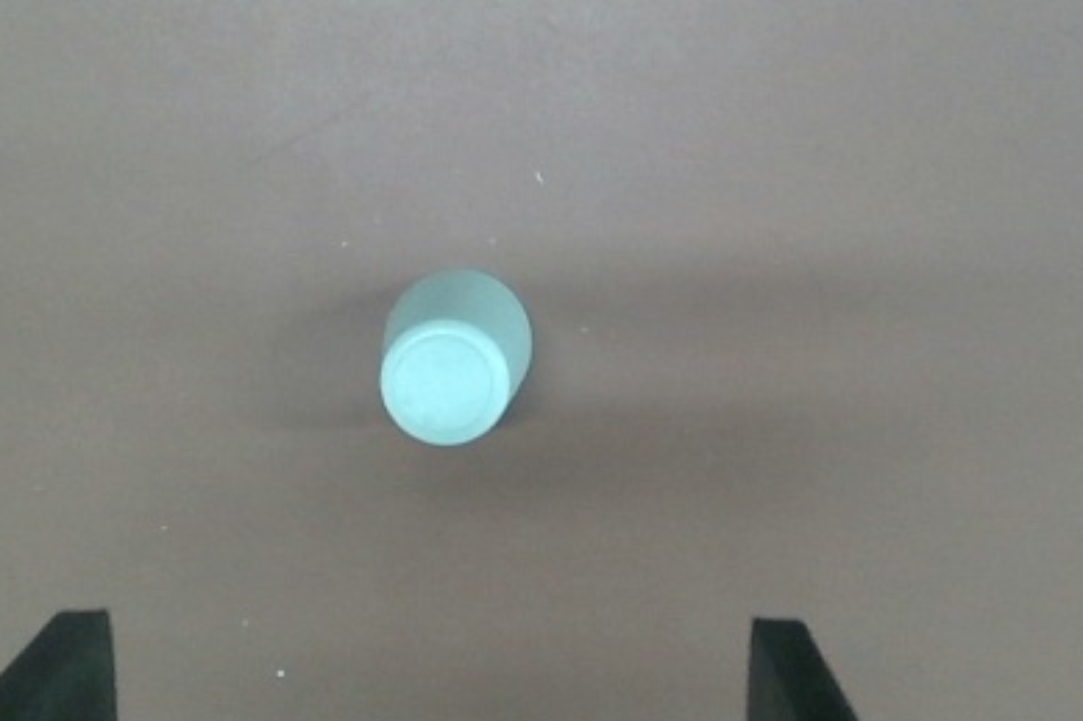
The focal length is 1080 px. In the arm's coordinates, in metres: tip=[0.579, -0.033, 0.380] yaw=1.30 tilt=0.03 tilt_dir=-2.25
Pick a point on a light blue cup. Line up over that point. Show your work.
Light blue cup: pixel (460, 329)
Spot straight below the gripper: (507, 296)
Error right in the picture ~ -0.018 m
Error up in the picture ~ -0.005 m
Picture right, in the arm's axes = (cos(yaw), sin(yaw)) = (cos(1.30), sin(1.30)) = (0.267, 0.964)
Picture up, in the arm's axes = (-sin(yaw), cos(yaw)) = (-0.964, 0.267)
Move = error right * picture right + error up * picture up = -0.018 * (0.267, 0.964) + (-0.005) * (-0.964, 0.267) = (0.000, -0.019) m
New position = tip + move = (0.579, -0.033) + (0.000, -0.019) = (0.579, -0.052) m
Distance to move = sqrt(0.000**2 + (-0.019)**2) = 0.019 m
Lined up to begin with (within 0.02 m)? 0.019 < 0.02, so yes
